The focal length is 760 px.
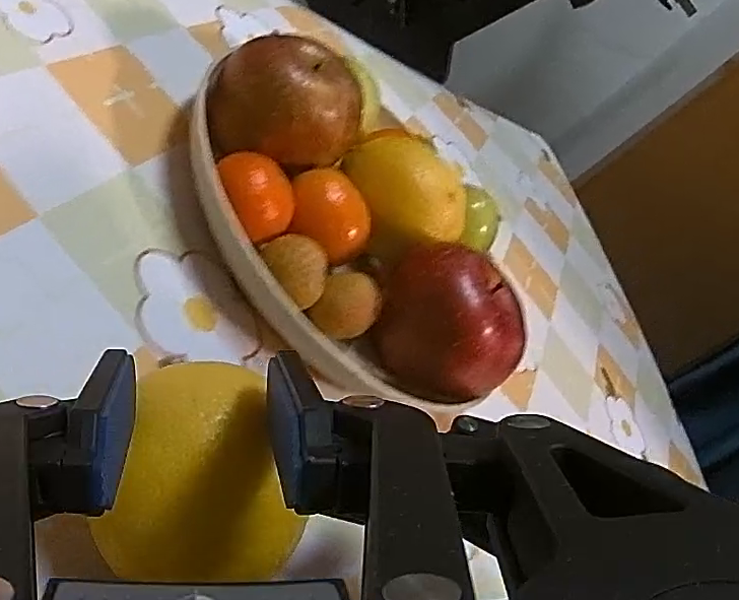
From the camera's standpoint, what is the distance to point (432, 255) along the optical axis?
0.31 m

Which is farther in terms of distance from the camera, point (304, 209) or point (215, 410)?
point (304, 209)

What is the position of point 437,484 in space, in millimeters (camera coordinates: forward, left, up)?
(89, -9, -22)

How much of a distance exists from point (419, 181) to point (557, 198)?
37.8 cm

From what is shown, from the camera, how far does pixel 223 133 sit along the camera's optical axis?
0.30 metres

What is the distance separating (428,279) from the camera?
307 mm

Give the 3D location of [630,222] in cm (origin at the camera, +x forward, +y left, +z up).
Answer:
(100.1, -36.3, 9.4)

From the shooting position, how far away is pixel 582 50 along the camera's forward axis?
4.804 ft

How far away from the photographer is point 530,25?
1477 mm

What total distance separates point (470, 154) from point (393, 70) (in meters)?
0.09

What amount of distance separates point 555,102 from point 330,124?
1.33 meters

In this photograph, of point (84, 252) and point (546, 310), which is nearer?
point (84, 252)

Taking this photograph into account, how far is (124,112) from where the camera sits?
11.53 inches

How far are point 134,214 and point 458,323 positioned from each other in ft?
0.43

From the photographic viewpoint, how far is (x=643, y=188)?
97.9cm

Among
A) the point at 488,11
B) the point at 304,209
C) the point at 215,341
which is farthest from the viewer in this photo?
the point at 488,11

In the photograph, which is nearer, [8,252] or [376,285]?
[8,252]

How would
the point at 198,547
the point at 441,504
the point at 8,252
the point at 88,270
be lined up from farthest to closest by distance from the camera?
1. the point at 88,270
2. the point at 8,252
3. the point at 198,547
4. the point at 441,504

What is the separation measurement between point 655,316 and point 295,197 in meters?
0.85

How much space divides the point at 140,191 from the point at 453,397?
155 mm

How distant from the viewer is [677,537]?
0.249 ft

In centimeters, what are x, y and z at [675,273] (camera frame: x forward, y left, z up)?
(100.2, -43.0, 2.4)

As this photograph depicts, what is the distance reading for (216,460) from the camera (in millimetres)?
156
